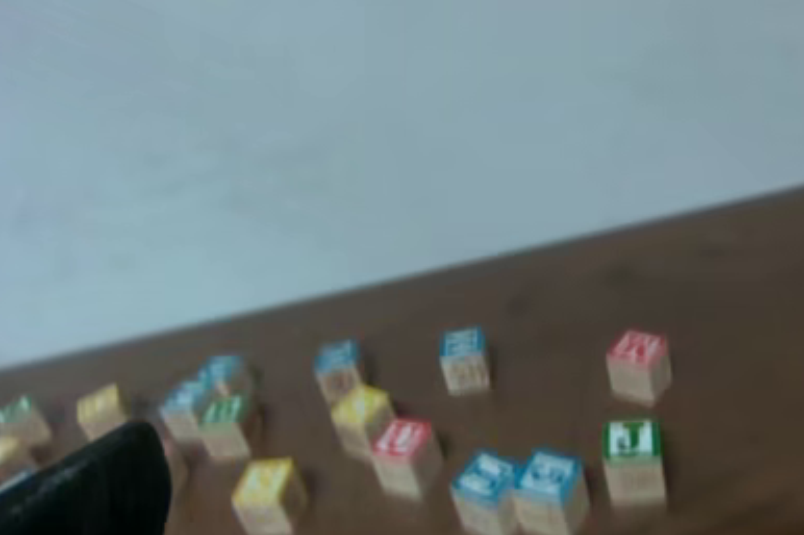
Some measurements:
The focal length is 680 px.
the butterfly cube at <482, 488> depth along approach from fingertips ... 19.6 centimetres
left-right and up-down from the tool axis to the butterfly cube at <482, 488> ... Left: 0.6 centimetres / down: 20.3 centimetres
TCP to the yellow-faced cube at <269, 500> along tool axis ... 21.3 centimetres
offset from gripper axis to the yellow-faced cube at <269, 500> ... Left: 12.8 centimetres / down: 23.1 centimetres
